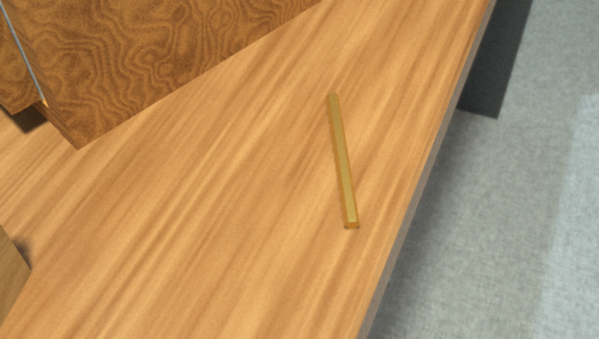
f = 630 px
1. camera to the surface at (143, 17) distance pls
8.9 in
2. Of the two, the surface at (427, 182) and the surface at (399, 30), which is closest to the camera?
the surface at (399, 30)
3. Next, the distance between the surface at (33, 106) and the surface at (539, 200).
38.9 in
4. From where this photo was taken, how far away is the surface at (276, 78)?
10.3 in
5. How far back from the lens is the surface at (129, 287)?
7.8 in
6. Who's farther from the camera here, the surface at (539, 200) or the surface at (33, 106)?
the surface at (539, 200)
